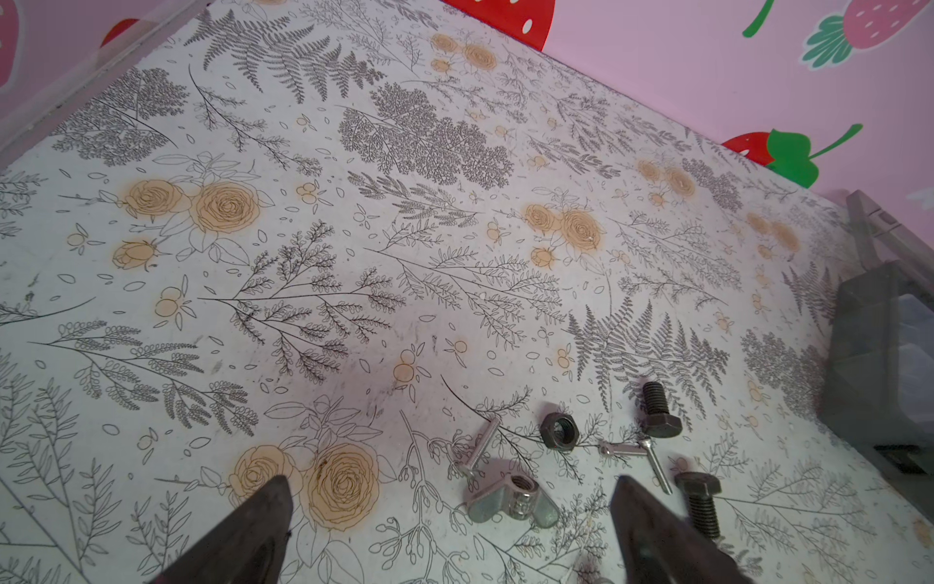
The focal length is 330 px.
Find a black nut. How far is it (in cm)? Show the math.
Location: (557, 429)
Opposite edges: (539, 426), (578, 436)
Apparent size = √((578 - 539)² + (436 - 426)²) = 40 px
Physical size ≈ 2.5 cm
Distance = focal length · physical size / apparent size = 330 · 2.5 / 40 = 20.6 cm
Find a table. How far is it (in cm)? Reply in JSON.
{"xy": [354, 253], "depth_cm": 23.1}
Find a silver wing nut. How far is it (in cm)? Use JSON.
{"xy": [510, 500], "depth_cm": 18.1}
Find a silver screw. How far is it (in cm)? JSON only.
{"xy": [480, 444], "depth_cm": 20.0}
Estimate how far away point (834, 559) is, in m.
0.23
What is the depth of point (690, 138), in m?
0.41
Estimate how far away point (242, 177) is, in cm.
23.2
